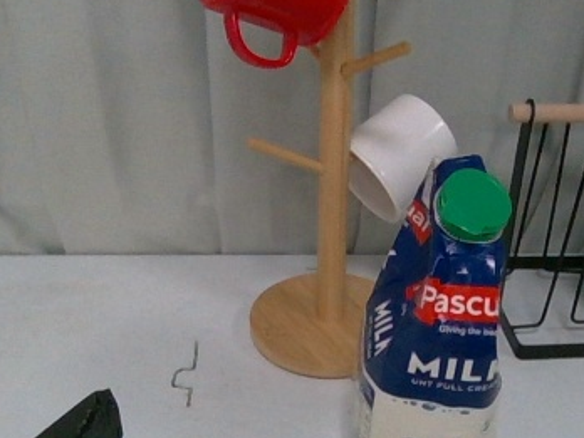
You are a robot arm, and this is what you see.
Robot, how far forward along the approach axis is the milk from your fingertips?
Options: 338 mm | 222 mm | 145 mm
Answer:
145 mm
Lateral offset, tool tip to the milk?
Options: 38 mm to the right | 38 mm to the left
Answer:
38 mm to the right
